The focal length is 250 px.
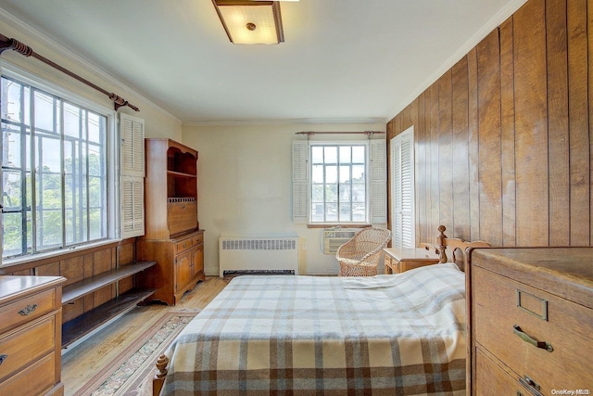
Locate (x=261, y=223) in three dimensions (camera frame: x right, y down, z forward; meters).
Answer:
(-0.59, 0.43, 4.27)

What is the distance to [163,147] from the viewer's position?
3.12 meters

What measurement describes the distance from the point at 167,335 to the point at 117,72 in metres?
2.68

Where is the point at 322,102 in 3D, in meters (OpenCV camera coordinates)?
(0.36, -1.29, 3.39)

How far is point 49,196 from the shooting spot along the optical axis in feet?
6.93

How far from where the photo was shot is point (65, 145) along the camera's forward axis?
227cm

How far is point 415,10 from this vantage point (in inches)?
66.8

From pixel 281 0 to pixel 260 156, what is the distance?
9.30 ft

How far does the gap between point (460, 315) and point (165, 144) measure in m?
3.34

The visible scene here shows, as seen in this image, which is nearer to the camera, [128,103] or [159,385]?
[159,385]

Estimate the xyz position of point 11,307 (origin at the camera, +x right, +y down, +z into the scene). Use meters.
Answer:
(-1.50, 0.58, 1.32)

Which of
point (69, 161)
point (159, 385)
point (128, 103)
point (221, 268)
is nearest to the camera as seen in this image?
point (159, 385)

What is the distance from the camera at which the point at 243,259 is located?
4.11 metres

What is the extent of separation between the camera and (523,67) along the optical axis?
1.54 meters

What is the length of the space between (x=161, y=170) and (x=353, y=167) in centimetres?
288

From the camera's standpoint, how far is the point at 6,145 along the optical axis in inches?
71.2

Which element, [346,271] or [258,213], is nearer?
[346,271]

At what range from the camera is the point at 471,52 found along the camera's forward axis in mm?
2051

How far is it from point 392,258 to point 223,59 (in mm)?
2603

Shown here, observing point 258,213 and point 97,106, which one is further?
point 258,213

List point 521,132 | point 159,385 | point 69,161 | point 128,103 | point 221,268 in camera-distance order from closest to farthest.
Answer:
point 159,385, point 521,132, point 69,161, point 128,103, point 221,268

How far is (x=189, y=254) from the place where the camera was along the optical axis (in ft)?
11.5

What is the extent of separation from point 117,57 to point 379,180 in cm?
364
